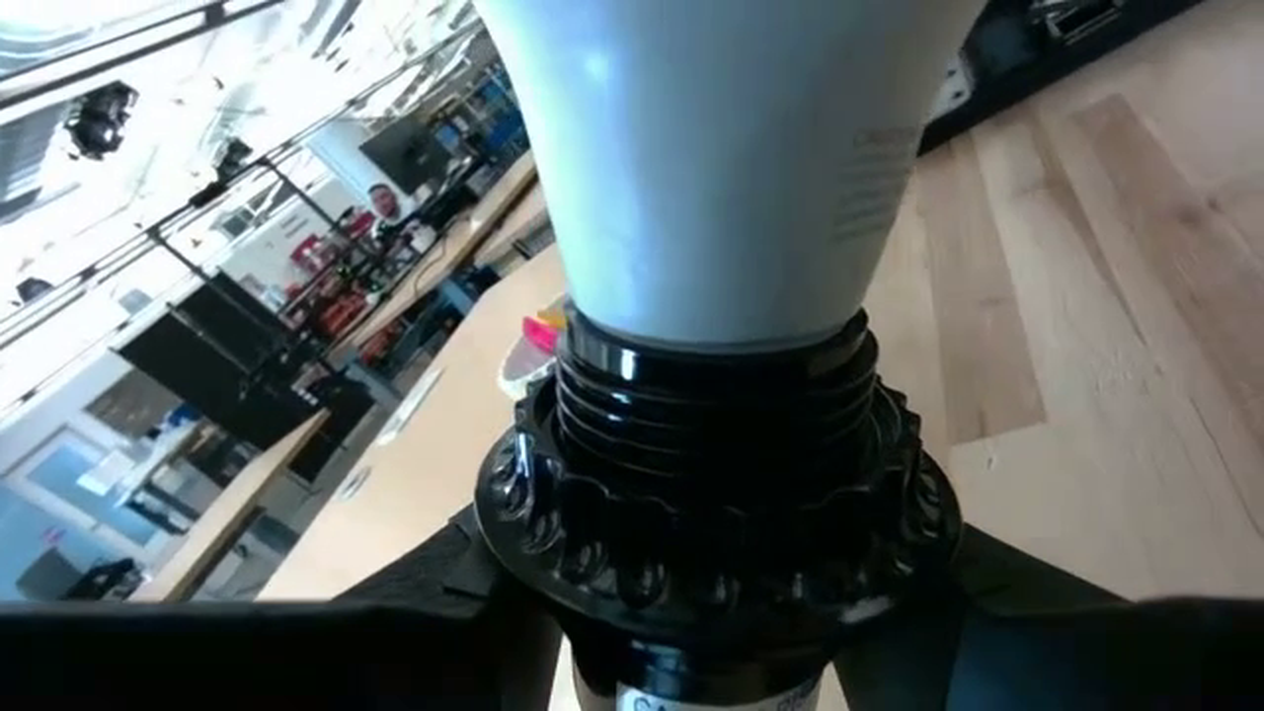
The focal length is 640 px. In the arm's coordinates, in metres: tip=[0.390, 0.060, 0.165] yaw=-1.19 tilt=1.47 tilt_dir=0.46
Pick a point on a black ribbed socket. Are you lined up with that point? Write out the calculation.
Black ribbed socket: at (721, 465)
Going straight down, the gripper lands: below the picture
Gap right in the picture ≈ 0.015 m
Gap up in the picture ≈ -0.033 m, ignoring height (the point only appears above the landing spot because of the viewpoint)
Picture right, in the arm's axes = (cos(yaw), sin(yaw)) = (cos(-1.19), sin(-1.19)) = (0.372, -0.928)
Picture up, in the arm's axes = (-sin(yaw), cos(yaw)) = (0.928, 0.372)
Move = gap right · picture right + gap up · picture up = 0.015 · (0.372, -0.928) + (-0.033) · (0.928, 0.372) = (-0.025, -0.026) m
New position = tip + move = (0.390, 0.060) + (-0.025, -0.026) = (0.365, 0.034) m
Distance to move = √((-0.025)² + (-0.026)²) = 0.036 m
Lined up (within 0.02 m)? 0.036 ≥ 0.02, so no
